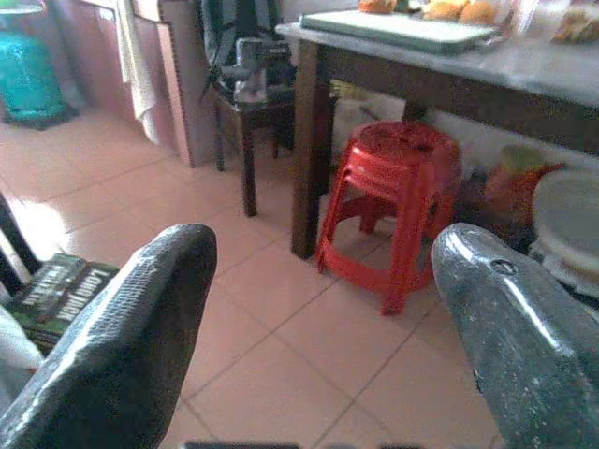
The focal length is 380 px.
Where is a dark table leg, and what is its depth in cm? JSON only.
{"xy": [313, 93], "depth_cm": 93.8}
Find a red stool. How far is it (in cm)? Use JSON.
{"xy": [404, 164], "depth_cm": 89.6}
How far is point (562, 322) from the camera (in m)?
0.06
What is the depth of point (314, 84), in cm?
92.6
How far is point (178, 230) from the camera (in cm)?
8.9
